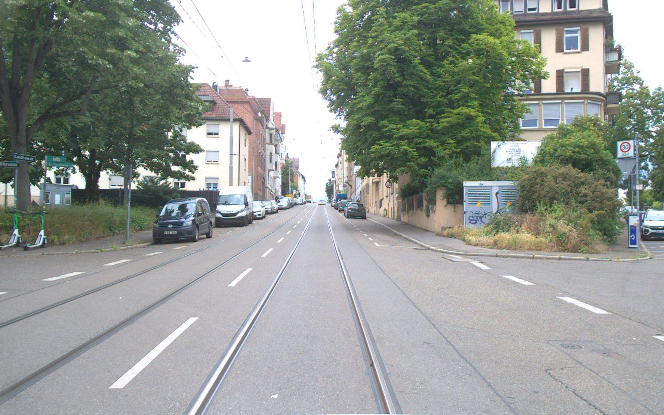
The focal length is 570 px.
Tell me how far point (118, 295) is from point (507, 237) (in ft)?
49.5

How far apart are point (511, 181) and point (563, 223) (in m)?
6.04

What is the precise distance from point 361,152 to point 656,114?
144 ft

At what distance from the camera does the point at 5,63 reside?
2023cm

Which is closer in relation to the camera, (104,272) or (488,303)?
(488,303)

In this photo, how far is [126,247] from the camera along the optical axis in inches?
802

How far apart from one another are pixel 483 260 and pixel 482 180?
37.3 feet

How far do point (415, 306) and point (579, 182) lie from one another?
17.5m

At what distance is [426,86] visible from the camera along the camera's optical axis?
111 ft

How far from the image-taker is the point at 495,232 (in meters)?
22.1

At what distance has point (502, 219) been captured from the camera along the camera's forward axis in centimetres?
2270

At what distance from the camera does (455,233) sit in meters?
26.4

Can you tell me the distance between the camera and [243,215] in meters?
37.0

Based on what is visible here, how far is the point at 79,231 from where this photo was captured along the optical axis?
21.9 meters

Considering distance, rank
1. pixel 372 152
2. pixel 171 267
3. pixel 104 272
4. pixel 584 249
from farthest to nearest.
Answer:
pixel 372 152, pixel 584 249, pixel 171 267, pixel 104 272

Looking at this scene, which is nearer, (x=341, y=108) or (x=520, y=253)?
(x=520, y=253)

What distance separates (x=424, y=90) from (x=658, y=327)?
992 inches

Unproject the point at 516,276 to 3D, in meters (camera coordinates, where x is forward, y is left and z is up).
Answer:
(13.12, -4.25, -1.50)

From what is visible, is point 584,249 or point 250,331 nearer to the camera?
point 250,331

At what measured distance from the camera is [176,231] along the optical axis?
23.0 meters

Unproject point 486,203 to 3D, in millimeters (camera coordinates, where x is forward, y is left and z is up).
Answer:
(26043, -7080, 164)

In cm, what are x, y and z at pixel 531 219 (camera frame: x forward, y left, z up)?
(2219, -777, -44)

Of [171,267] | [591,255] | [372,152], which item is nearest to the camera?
[171,267]
